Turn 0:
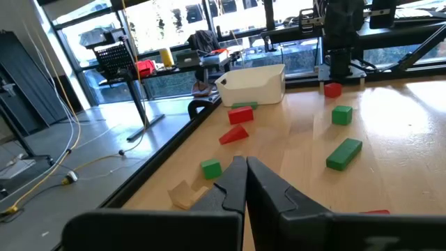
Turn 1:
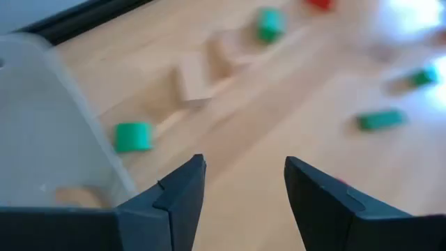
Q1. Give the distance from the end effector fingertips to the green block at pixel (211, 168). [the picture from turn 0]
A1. 11.3 inches

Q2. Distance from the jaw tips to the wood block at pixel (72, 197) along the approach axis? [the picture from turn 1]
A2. 3.2 inches

